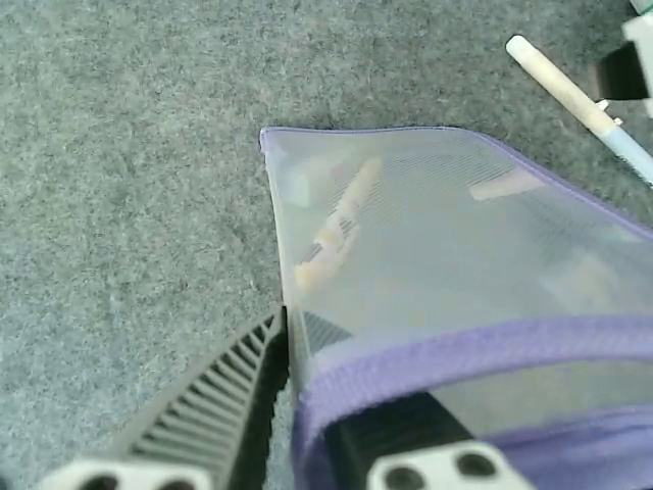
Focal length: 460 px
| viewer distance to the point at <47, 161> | 27 cm |
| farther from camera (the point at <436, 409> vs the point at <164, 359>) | the point at <164, 359> |
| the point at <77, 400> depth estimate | 27 cm |
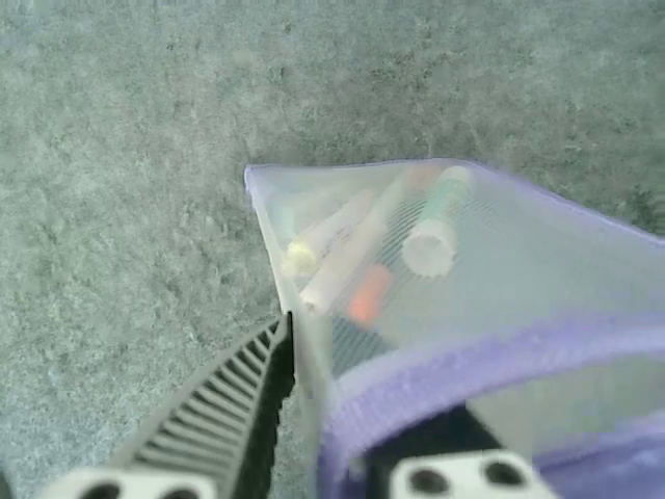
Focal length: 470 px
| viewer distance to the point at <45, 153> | 27 cm |
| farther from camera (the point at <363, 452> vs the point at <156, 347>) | the point at <156, 347> |
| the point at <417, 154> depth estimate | 28 cm |
